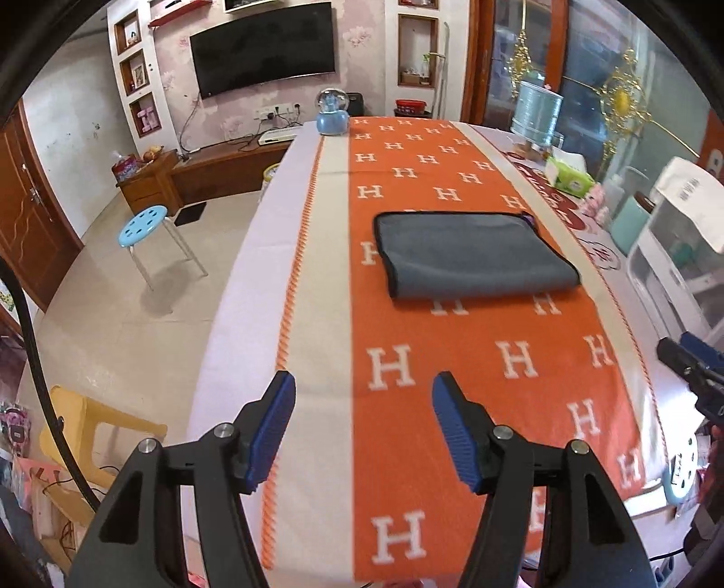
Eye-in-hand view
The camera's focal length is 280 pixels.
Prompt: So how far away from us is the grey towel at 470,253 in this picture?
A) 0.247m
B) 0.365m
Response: B

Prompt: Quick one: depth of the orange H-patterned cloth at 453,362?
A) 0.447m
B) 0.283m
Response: B

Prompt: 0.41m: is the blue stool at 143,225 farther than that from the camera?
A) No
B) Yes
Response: B

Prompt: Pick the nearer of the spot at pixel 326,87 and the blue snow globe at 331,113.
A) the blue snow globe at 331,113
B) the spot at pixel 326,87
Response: A

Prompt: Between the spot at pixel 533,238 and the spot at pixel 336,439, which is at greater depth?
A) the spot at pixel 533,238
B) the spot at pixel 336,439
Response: A

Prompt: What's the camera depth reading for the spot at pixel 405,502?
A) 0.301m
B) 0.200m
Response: B

